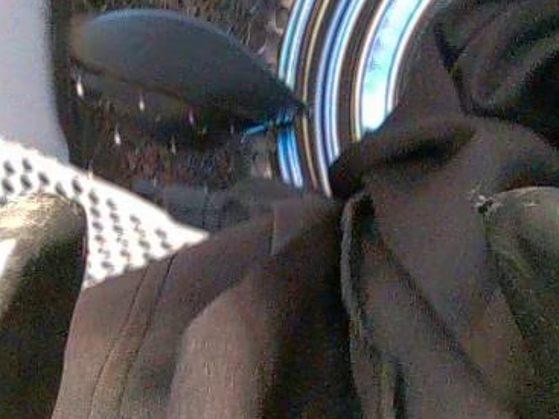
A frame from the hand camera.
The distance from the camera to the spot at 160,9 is 45.8 centimeters.
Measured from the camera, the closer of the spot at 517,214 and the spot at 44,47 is the spot at 517,214.
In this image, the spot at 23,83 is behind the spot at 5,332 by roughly 17.2 centimeters.
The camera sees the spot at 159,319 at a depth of 13.5 centimeters.
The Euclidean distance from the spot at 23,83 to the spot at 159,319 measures 14.9 centimeters.
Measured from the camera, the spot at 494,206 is 10.4 centimeters away.
